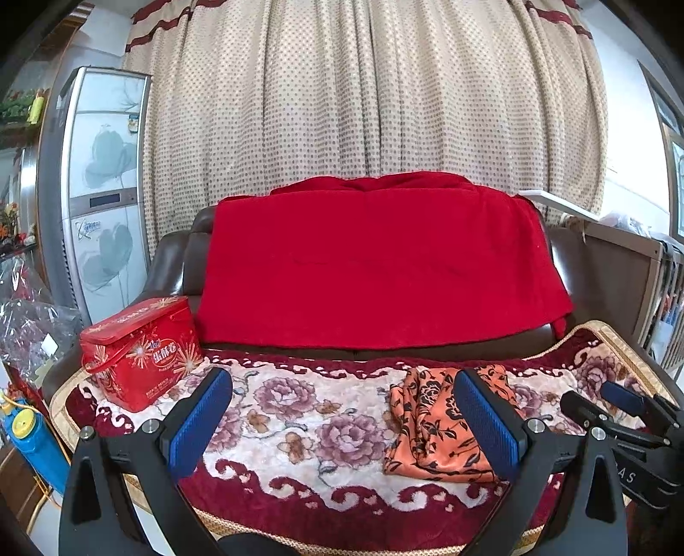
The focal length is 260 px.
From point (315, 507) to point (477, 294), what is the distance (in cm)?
67.3

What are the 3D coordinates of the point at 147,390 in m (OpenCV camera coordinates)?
(-0.464, 0.232, 0.476)

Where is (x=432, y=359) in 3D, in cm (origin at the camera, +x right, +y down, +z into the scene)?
(25.5, 18.3, 68.7)

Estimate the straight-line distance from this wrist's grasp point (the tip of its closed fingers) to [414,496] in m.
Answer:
0.325

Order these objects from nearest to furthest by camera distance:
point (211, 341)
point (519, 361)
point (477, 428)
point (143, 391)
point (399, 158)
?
1. point (477, 428)
2. point (143, 391)
3. point (519, 361)
4. point (211, 341)
5. point (399, 158)

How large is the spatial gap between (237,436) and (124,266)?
1.101 m

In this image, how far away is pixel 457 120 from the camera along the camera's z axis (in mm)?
864

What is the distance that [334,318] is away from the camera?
76.1 centimetres

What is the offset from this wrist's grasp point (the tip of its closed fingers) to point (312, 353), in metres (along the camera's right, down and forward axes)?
(-0.080, 0.140, 0.617)

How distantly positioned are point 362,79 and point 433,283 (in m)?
0.868

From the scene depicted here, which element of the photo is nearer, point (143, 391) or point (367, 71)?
point (143, 391)

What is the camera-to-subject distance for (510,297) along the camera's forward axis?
671 millimetres

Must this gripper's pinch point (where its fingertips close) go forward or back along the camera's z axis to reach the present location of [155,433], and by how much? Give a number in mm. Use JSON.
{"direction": "back", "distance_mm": 67}

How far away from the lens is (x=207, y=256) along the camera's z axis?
880mm

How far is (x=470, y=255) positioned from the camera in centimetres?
72.5

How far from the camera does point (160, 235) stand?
3.763 ft

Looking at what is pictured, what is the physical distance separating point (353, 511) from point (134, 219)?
144.8cm

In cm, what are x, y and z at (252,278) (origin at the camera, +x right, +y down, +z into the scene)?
(-28.7, -4.9, 82.2)

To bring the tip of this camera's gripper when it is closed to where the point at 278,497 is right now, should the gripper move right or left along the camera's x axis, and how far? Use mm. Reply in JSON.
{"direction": "left", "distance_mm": 95}

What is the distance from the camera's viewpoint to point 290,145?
3.215 ft

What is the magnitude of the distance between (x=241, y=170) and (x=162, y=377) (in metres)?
0.902

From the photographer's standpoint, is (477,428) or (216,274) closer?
(477,428)

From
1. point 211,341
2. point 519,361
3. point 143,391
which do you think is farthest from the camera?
point 211,341

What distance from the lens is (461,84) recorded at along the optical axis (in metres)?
0.790

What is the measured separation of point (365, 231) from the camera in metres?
0.817

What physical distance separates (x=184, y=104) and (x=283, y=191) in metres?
0.754
